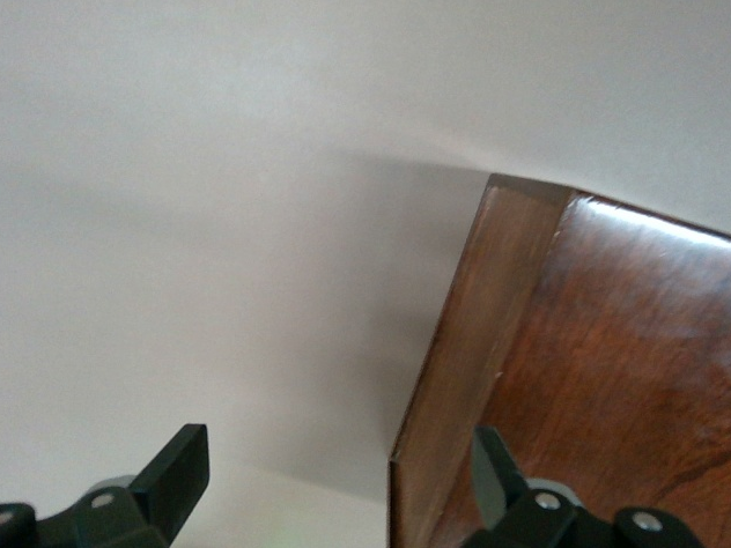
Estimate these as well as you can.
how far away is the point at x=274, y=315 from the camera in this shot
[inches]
19.4 inches

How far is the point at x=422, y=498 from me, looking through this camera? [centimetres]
35.0 centimetres

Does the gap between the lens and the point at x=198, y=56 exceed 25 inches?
Nope

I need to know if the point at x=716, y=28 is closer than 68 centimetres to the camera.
Yep

